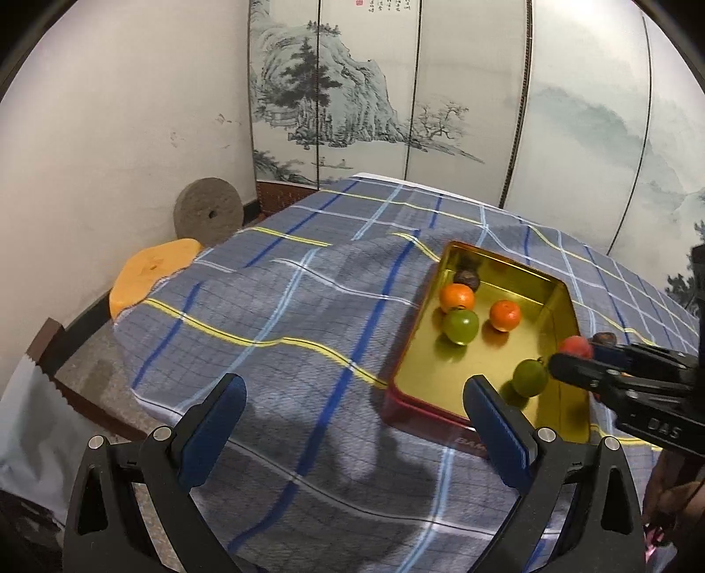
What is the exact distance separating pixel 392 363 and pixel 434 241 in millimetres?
204

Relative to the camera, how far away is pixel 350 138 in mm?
1162

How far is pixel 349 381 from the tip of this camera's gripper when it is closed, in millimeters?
91

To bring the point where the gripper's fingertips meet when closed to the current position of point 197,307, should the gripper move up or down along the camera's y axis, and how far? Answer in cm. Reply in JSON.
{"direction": "up", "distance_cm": 2.4}

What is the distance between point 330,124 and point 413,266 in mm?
1166

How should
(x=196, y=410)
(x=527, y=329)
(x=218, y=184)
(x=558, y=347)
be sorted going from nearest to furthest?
(x=196, y=410) < (x=558, y=347) < (x=527, y=329) < (x=218, y=184)

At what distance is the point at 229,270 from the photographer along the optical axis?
341 millimetres

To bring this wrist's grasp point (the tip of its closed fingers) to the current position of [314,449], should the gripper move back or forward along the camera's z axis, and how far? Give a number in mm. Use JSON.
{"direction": "forward", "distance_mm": 36}

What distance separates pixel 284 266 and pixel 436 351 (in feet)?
0.616

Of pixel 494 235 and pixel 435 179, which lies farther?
pixel 435 179

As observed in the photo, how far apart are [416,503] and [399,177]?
1264 millimetres

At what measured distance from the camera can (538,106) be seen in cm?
55.4

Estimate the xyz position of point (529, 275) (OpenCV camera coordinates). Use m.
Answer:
(0.229, -0.030, 0.298)

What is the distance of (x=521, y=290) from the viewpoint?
317mm

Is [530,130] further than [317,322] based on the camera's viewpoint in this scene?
Yes

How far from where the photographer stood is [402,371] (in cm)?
23.4

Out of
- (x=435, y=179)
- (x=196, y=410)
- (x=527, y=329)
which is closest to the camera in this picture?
(x=196, y=410)

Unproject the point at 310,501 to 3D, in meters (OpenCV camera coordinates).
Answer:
(-0.029, 0.139, 0.145)

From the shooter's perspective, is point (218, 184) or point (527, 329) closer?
point (527, 329)

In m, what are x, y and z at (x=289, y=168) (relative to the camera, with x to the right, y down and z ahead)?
(-0.377, -0.765, 1.430)

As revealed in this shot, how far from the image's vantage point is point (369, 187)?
601 mm

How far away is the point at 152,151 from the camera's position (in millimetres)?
929

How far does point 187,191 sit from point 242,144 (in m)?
0.502

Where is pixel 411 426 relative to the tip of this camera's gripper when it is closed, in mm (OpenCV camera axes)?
(43, 59, 51)

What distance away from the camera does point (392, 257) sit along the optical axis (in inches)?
13.70

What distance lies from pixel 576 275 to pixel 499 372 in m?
0.332

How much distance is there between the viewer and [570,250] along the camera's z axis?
455 millimetres
